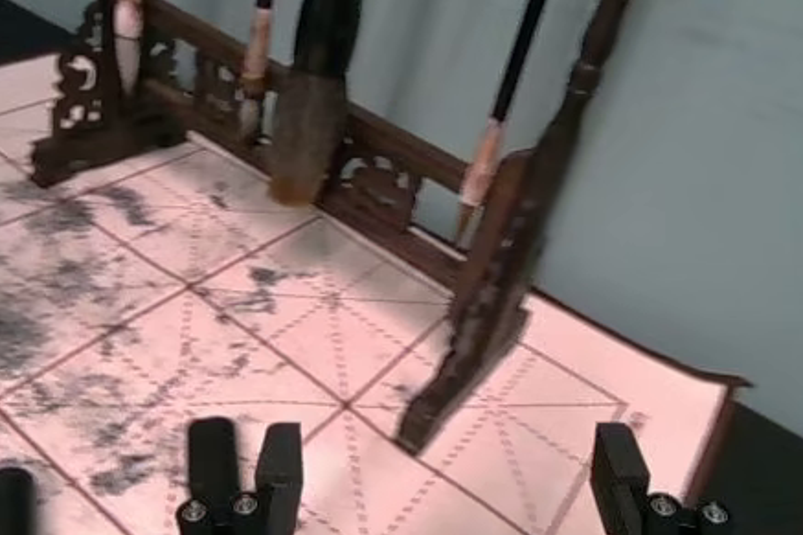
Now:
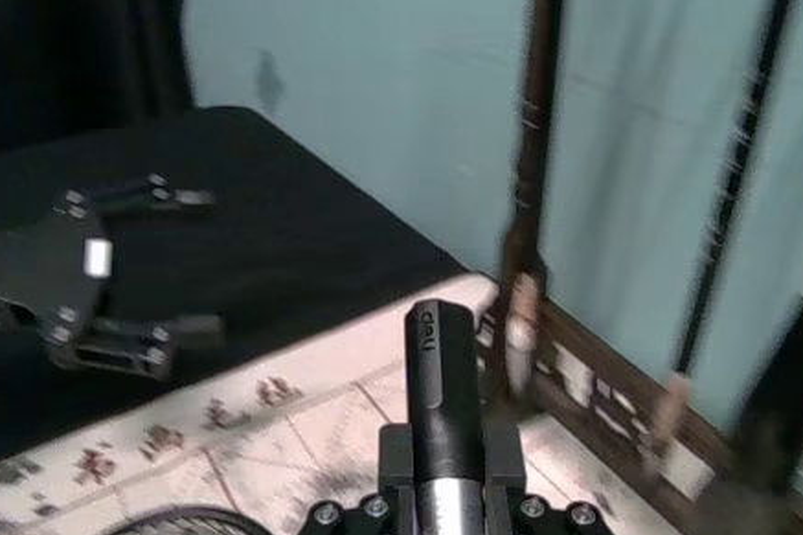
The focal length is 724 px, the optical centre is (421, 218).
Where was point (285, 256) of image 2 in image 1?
out of view
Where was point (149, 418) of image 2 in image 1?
out of view
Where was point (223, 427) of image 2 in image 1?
out of view
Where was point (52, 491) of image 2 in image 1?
out of view
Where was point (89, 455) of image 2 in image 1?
out of view
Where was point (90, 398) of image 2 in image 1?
out of view
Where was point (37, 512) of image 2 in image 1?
out of view
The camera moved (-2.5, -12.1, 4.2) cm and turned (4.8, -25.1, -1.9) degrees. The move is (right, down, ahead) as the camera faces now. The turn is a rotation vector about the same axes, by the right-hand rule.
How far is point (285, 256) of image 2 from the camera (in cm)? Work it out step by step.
In image 1: out of view, so can't triangulate
Depth by eye ~ 53.5 cm
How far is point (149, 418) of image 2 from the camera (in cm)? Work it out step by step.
In image 1: out of view, so can't triangulate
Depth by eye ~ 40.9 cm
